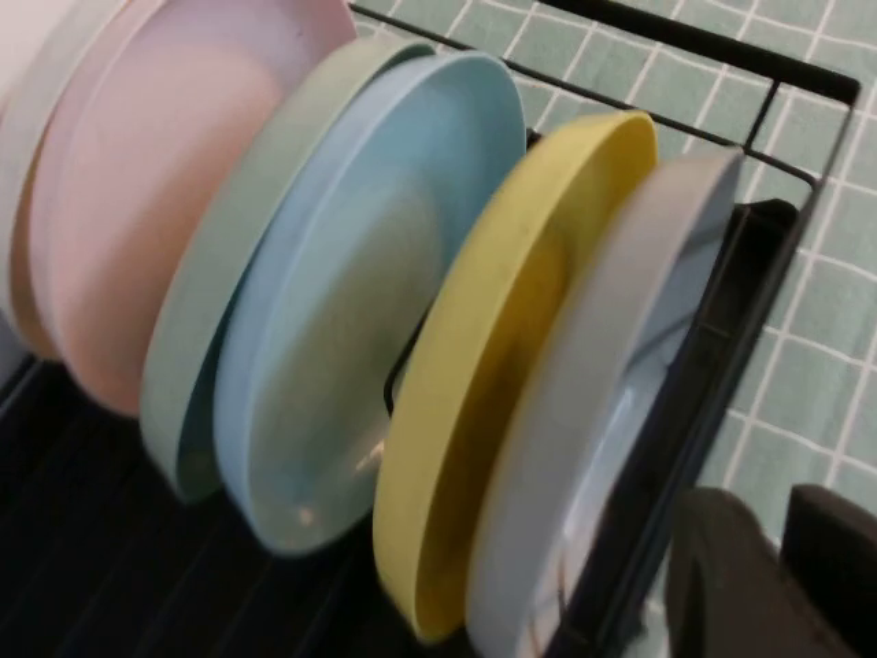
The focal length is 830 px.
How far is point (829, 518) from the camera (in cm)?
10.3
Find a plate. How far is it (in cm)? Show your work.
Pixel: (363, 239)
Opposite edges: (251, 524), (453, 55)
Apparent size = √((453 - 251)² + (524 - 55)²) = 511 px
Physical size ≈ 16.5 cm
Depth = focal length × physical size / apparent size = 830 × 16.5 / 511 = 26.8 cm
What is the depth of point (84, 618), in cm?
34.8
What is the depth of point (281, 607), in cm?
34.4
